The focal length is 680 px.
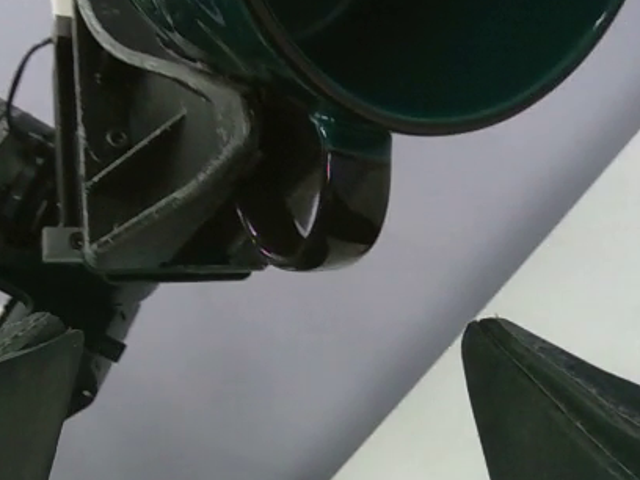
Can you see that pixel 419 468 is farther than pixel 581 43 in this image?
Yes

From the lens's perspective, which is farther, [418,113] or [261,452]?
[261,452]

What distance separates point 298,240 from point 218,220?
0.155ft

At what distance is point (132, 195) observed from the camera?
19.1cm

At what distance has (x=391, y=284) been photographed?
82.6 centimetres

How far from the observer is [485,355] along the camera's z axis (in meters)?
0.138

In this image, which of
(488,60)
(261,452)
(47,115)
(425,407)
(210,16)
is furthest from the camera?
(261,452)

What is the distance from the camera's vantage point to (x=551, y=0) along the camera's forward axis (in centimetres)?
13.5

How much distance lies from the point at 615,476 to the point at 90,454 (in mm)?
781

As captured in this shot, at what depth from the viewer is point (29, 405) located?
0.387ft

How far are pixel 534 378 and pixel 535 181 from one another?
0.776m

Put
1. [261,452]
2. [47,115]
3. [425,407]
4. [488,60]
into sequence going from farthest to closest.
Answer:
[261,452] > [425,407] > [47,115] > [488,60]

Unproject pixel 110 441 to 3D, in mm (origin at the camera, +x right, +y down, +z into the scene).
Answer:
(-244, 234, 774)

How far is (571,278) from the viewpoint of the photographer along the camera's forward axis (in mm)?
739

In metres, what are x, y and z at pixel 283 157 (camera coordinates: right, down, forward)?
(-0.008, -0.017, 0.142)

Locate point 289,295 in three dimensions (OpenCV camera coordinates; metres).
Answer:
(-0.037, 0.065, 0.794)

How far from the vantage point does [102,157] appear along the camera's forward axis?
0.201 meters

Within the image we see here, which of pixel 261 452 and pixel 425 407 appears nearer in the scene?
pixel 425 407

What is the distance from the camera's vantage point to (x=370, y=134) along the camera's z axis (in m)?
0.129

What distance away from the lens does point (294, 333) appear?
2.644 feet

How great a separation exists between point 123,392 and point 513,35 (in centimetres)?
71.5

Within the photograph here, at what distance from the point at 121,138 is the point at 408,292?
65.7 cm

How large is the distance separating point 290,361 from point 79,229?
63.0 centimetres
